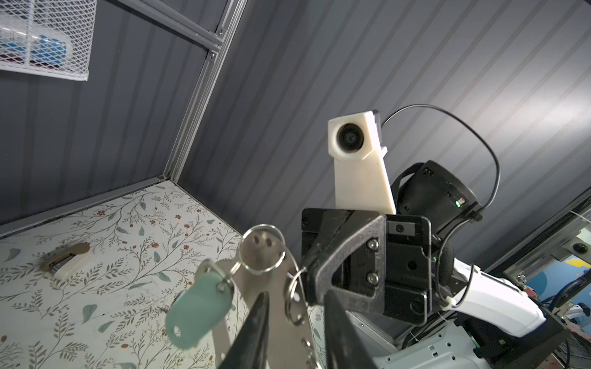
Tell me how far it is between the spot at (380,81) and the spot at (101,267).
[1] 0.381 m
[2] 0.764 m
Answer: [2]
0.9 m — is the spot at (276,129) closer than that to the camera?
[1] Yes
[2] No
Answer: [1]
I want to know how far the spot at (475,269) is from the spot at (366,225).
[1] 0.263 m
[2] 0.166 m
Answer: [1]
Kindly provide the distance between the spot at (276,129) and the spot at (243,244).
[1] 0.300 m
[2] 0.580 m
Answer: [2]
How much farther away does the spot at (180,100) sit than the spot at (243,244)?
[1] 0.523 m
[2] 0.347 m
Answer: [1]
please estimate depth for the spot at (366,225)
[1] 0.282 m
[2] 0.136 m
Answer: [2]
